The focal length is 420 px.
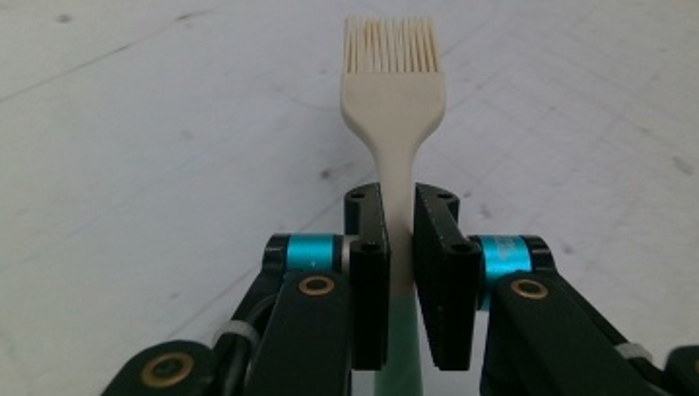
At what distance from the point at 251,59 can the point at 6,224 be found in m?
0.113

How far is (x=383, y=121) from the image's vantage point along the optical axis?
0.114m

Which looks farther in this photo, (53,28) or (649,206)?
(53,28)

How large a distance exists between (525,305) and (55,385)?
12.0cm

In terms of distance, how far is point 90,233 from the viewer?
139 mm

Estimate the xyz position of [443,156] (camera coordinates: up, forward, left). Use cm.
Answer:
(1.7, 16.7, -3.7)

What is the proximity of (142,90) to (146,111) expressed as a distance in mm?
13

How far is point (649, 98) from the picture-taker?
0.196 m

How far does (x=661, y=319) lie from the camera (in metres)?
0.132

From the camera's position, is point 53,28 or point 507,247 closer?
point 507,247

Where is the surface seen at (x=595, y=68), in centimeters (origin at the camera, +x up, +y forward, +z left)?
(6.4, 20.6, -12.2)

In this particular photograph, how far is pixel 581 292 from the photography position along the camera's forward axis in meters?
0.136

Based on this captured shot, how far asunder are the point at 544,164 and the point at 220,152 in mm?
128

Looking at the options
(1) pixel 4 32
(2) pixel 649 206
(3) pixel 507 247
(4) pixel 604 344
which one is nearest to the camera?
(4) pixel 604 344

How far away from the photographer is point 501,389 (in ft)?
0.219

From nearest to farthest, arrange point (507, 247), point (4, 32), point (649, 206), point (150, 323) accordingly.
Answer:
1. point (507, 247)
2. point (150, 323)
3. point (649, 206)
4. point (4, 32)

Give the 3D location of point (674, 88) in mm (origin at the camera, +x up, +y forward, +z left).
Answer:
(54, 201, -159)

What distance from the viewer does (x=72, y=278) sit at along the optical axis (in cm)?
12.9

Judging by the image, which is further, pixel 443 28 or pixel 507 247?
pixel 443 28

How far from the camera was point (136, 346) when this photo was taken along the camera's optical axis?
4.69 inches

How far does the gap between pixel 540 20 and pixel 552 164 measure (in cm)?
10.6

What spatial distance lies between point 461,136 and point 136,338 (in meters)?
0.136

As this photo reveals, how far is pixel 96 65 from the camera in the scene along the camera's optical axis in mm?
186
